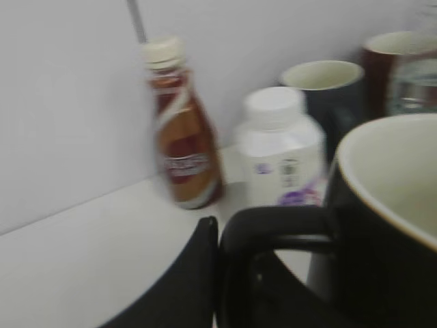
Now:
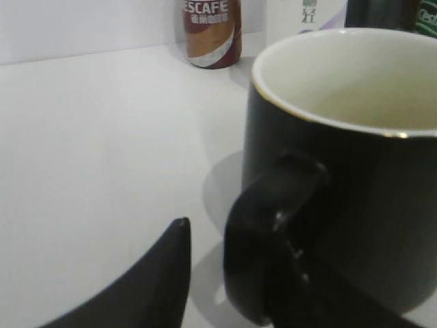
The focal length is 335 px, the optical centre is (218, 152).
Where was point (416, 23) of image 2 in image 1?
hidden
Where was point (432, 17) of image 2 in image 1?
hidden
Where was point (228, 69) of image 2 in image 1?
[217, 205]
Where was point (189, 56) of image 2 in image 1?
[177, 201]
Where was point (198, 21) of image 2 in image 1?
[182, 174]
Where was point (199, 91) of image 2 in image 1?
hidden
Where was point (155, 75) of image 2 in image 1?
[148, 227]
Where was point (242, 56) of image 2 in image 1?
[228, 183]
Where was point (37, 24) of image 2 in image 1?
[21, 195]
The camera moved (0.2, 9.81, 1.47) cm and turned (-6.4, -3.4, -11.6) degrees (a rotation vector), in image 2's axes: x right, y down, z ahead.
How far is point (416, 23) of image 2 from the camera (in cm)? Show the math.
In image 1: hidden, so can't triangulate
Depth by eye ≈ 26.7 cm
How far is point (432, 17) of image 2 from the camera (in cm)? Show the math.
In image 1: hidden, so can't triangulate
Depth by eye ≈ 24.6 cm
